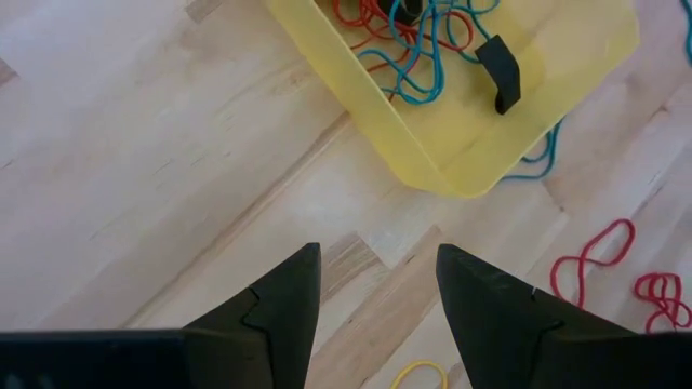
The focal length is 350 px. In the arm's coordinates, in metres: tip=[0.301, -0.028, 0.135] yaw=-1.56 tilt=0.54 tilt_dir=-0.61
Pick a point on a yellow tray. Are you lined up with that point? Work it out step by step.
Yellow tray: pixel (450, 146)
Spot straight below the gripper: (300, 242)
Offset right in the image ≈ 0.111 m
Offset up in the image ≈ 0.070 m
Image right, in the arm's axes = (cos(yaw), sin(yaw)) = (cos(-1.56), sin(-1.56)) = (0.011, -1.000)
Image up, in the arm's axes = (-sin(yaw), cos(yaw)) = (1.000, 0.011)
Move = offset right * image right + offset up * image up = 0.111 * (0.011, -1.000) + 0.070 * (1.000, 0.011) = (0.071, -0.110) m
Target = tip + move = (0.301, -0.028) + (0.071, -0.110) = (0.372, -0.138) m
Distance to move = sqrt(0.071^2 + (-0.110)^2) = 0.131 m
Lined up (within 0.02 m)? 0.131 >= 0.02, so no
